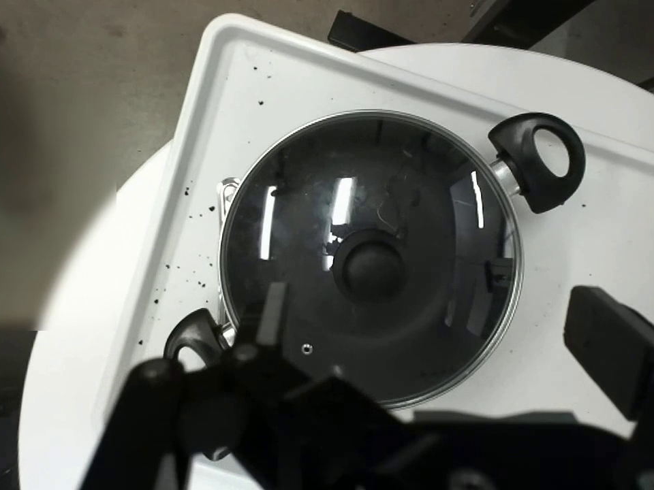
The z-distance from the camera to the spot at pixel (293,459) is 0.097 m.
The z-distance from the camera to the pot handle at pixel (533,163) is 0.398 m.
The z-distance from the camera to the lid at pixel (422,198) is 0.464 m.
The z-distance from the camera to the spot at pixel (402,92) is 0.504 m.
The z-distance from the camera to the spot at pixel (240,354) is 0.114 m.
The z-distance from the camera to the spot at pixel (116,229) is 0.550 m.
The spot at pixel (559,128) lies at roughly 0.395 m from the camera.
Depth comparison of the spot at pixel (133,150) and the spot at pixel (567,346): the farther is the spot at pixel (133,150).
